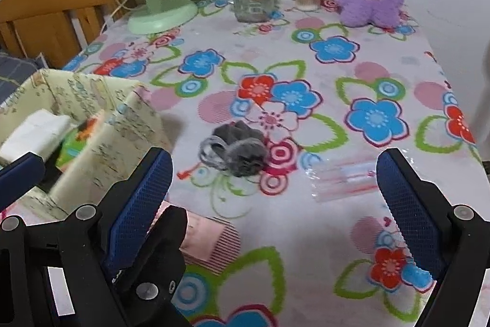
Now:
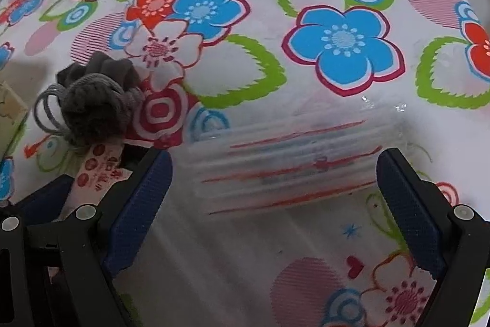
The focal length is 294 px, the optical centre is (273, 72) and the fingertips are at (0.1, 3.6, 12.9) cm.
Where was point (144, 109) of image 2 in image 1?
[270, 152]
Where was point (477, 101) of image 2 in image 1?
[449, 150]
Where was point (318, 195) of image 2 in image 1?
[369, 188]
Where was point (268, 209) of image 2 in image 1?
[346, 193]
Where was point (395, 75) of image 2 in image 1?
[404, 137]
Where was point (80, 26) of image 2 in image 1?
[199, 97]
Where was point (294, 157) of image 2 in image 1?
[358, 171]
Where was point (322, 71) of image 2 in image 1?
[366, 135]
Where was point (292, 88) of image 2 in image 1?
[351, 143]
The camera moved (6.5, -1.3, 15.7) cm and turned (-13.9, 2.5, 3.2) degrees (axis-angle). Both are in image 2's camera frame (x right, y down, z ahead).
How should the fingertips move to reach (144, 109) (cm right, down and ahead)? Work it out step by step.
In image 1: (270, 152)
Lens distortion: too large to triangulate
Depth by eye ≈ 16.7 cm
Right of the camera ≈ -7.9 cm
Down from the camera ≈ 2.2 cm
From the fingertips = (right, down, depth) - fingertips = (-7.9, 2.2, 16.7) - (0.1, 3.6, 12.9) = (-8.0, -1.4, 3.8) cm
Is that point where the fingertips would close? no
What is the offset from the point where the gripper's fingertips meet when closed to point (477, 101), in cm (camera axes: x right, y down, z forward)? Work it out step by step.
In image 1: (449, 150)
Lens distortion: too large to triangulate
Depth by eye ≈ 15.1 cm
Right of the camera ≈ 12.7 cm
Down from the camera ≈ 1.8 cm
From the fingertips = (right, down, depth) - fingertips = (12.7, 1.8, 15.1) - (0.1, 3.6, 12.9) = (12.6, -1.8, 2.2) cm
Is that point where the fingertips would close? no
